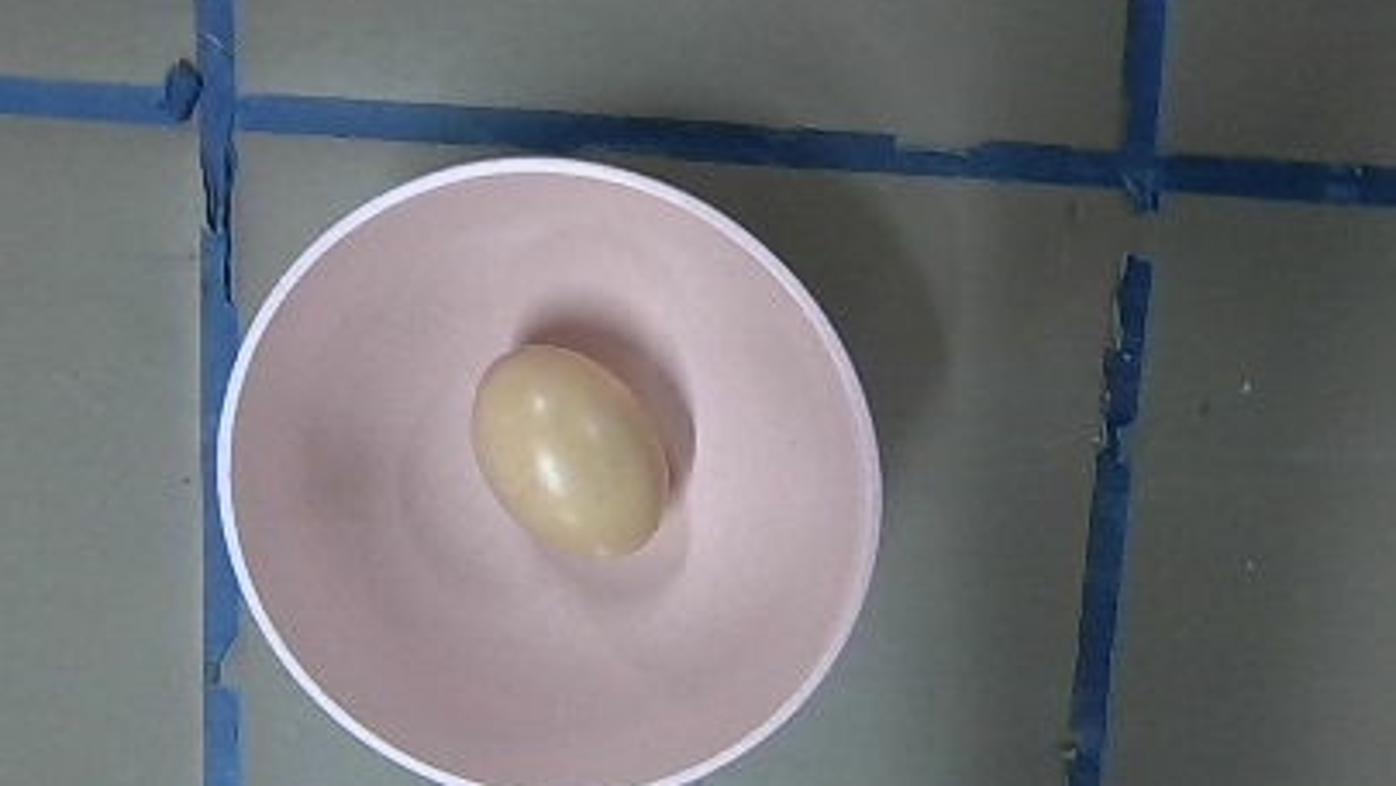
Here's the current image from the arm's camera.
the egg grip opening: 5.7 centimetres.
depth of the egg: 38.3 centimetres.
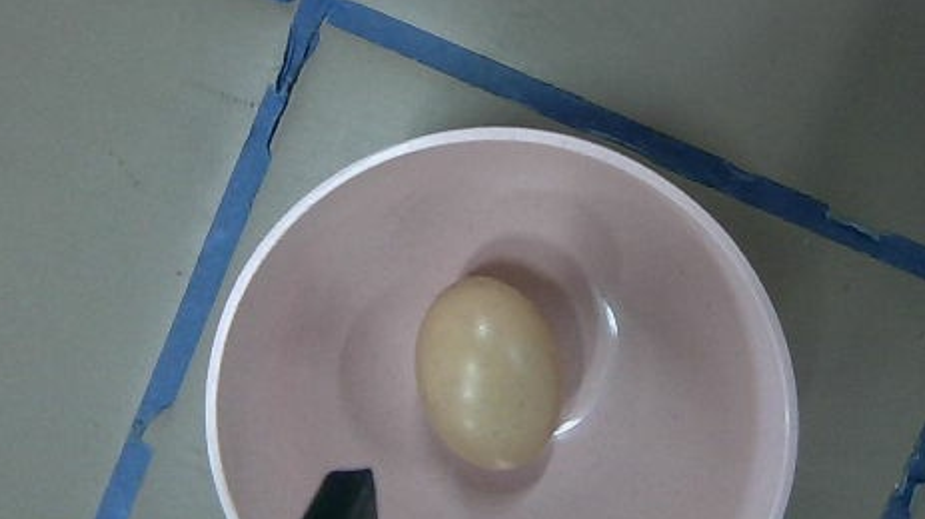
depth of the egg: 27.0 centimetres.
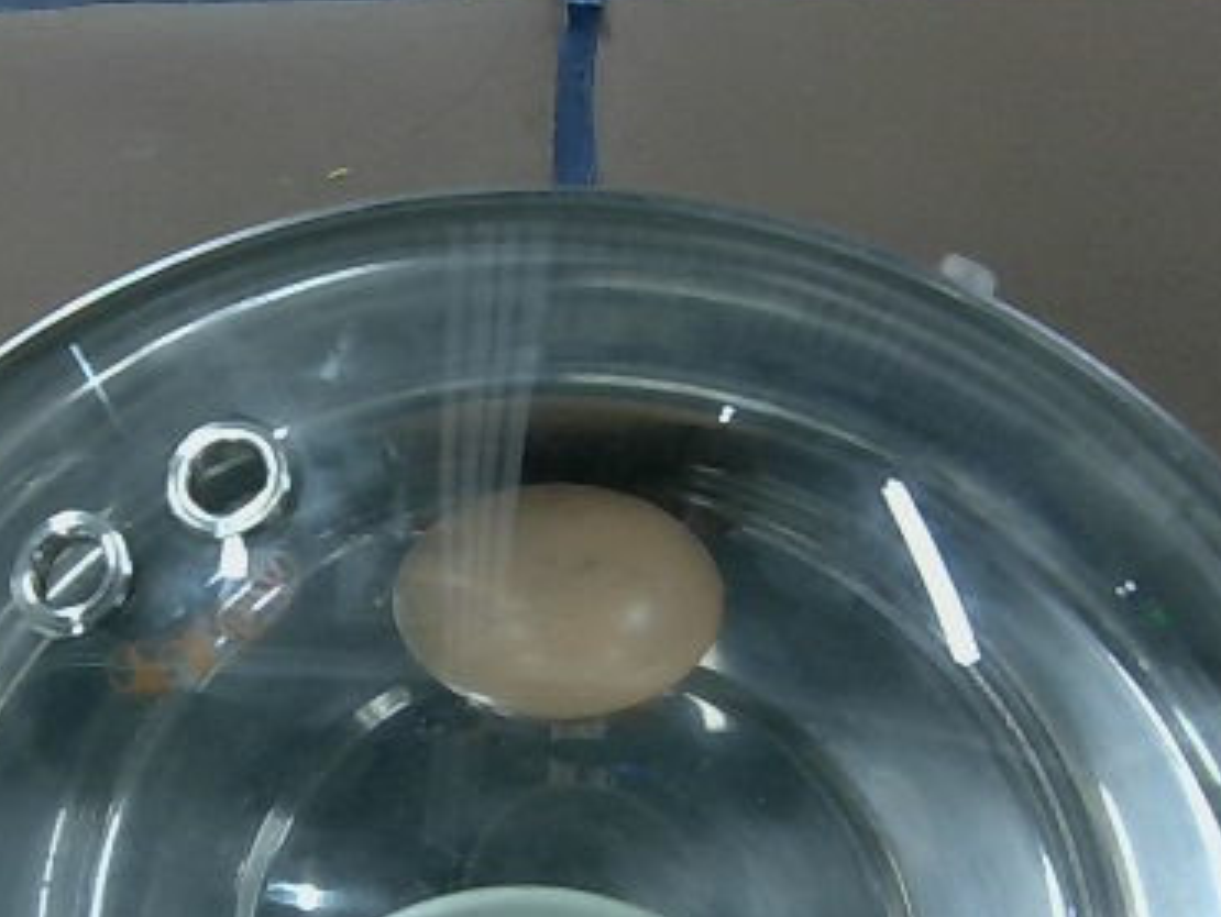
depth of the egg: 28.0 centimetres.
